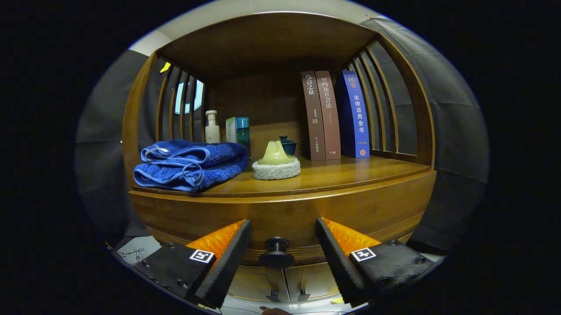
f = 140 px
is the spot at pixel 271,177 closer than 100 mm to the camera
no
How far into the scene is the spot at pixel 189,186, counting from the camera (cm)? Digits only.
14.7
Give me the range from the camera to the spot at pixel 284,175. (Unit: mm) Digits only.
193
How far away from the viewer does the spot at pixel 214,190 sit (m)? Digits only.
0.157
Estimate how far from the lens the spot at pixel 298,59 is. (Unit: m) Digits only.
0.348
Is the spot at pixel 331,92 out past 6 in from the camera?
yes
